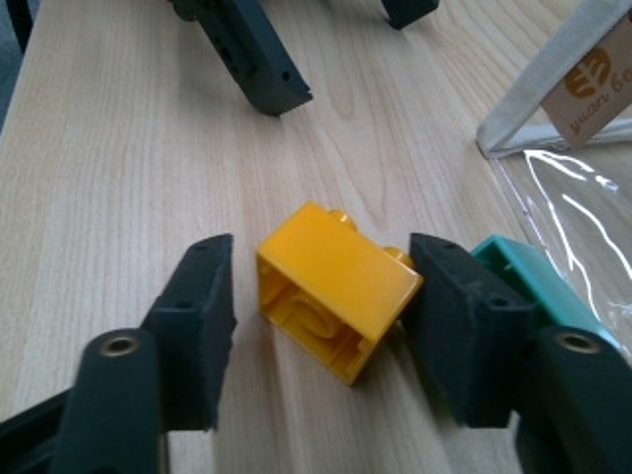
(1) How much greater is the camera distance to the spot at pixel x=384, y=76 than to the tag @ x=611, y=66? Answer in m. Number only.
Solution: 0.07
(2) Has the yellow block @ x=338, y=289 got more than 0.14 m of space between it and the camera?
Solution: nope
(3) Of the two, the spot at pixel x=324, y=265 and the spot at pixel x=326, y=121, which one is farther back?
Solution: spot at pixel x=326, y=121
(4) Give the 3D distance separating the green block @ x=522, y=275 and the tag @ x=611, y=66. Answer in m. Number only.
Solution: 0.06
